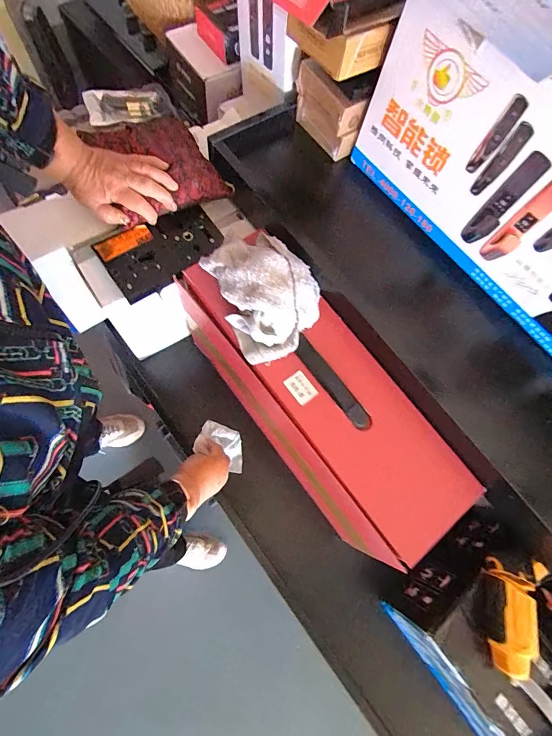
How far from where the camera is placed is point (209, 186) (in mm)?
537

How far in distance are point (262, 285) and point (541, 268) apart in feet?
1.157

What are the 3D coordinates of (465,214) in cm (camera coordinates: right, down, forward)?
(26.0, -21.1, 48.4)

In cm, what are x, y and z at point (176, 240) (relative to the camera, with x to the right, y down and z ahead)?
(-15.3, -19.7, 54.2)

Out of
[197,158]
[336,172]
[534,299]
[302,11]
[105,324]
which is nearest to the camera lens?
[302,11]

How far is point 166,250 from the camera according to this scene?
53.2cm

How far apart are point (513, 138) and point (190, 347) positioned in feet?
1.989

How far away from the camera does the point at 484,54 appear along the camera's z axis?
0.365m

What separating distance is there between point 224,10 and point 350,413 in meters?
0.763

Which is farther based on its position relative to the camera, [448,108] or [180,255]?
[180,255]

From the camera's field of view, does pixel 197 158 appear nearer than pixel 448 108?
No

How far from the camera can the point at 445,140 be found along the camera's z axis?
0.446 metres

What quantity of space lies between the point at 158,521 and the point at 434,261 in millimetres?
568

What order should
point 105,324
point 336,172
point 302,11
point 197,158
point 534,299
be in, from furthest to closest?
point 105,324
point 336,172
point 197,158
point 534,299
point 302,11

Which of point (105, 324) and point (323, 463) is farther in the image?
point (105, 324)

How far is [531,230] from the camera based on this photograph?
0.429 m

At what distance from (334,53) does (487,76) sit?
0.180 meters

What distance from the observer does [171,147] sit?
535mm

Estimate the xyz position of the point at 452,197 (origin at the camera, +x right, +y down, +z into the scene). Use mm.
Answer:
(242, -234, 482)

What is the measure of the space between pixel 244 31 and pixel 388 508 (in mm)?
774

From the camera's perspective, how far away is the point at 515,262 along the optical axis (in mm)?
469

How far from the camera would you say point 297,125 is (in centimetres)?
61.0

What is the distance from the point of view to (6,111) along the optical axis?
1.244ft
